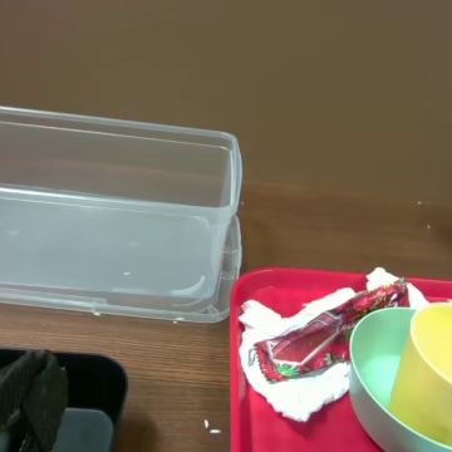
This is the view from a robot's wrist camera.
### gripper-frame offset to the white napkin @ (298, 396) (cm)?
right 2.6 cm, down 15.8 cm and forward 13.2 cm

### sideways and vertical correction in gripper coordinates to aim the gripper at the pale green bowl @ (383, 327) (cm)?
right 9.5 cm and down 13.6 cm

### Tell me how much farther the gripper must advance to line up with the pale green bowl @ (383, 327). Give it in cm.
17.9 cm

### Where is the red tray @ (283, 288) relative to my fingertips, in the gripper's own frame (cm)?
right 2.2 cm, down 15.6 cm and forward 26.0 cm

